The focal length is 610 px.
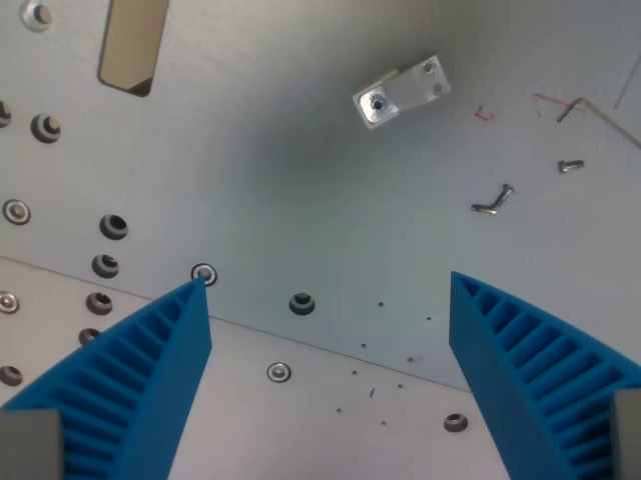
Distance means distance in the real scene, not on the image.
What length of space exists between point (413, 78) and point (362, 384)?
0.737ft

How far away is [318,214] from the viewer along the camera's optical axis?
392 millimetres

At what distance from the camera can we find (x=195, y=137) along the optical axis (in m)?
0.372

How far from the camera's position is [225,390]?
1.472 ft

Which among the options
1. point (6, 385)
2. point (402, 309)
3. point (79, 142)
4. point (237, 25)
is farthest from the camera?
point (6, 385)

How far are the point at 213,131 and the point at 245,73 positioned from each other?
4.0 centimetres

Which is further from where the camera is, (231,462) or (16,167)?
(231,462)

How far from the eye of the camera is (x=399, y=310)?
1.380 feet

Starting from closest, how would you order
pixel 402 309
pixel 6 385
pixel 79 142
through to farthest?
pixel 79 142 < pixel 402 309 < pixel 6 385

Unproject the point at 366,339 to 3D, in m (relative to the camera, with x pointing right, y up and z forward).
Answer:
(0.031, -0.061, 0.430)

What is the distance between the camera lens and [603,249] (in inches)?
15.85

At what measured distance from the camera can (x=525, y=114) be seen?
1.200ft

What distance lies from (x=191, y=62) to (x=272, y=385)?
0.231 meters

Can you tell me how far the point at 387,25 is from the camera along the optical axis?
346 mm

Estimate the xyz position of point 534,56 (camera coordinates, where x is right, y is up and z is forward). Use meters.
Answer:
(0.122, 0.114, 0.353)

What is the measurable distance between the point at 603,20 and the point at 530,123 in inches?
2.63

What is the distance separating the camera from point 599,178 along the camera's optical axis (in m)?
0.383

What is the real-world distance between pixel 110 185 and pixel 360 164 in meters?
0.157

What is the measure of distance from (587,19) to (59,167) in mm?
324

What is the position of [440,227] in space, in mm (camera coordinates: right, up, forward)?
(77, 17, 395)

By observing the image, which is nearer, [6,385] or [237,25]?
[237,25]

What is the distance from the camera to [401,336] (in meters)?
0.429
